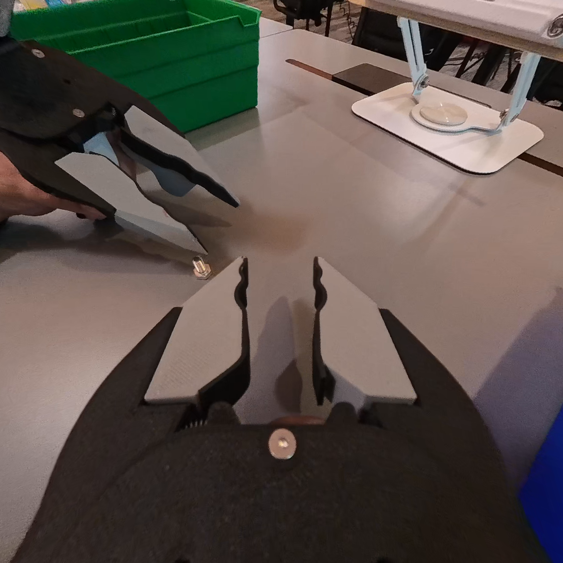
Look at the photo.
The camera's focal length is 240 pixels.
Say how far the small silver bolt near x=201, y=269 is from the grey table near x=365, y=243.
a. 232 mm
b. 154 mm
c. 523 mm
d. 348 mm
b
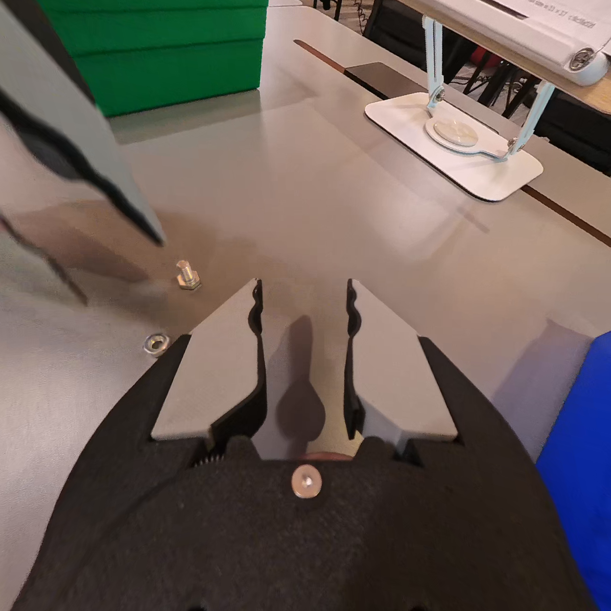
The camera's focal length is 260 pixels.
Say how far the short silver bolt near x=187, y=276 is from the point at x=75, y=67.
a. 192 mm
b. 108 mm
b
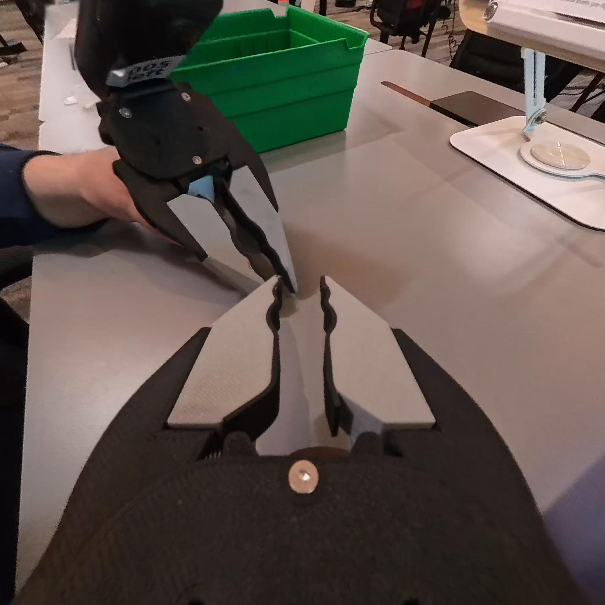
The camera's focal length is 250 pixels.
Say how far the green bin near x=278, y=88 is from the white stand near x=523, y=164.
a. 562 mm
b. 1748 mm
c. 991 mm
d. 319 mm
d
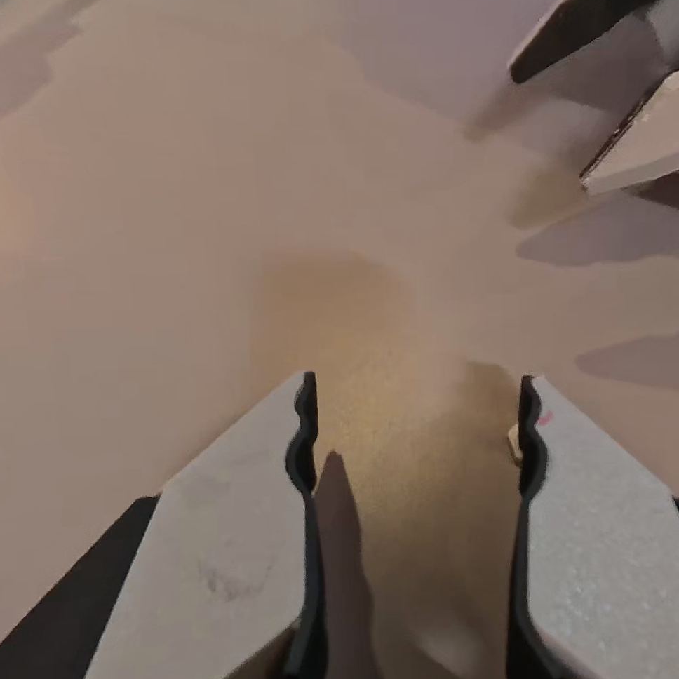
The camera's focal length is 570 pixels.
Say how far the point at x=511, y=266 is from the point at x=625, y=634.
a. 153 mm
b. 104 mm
a
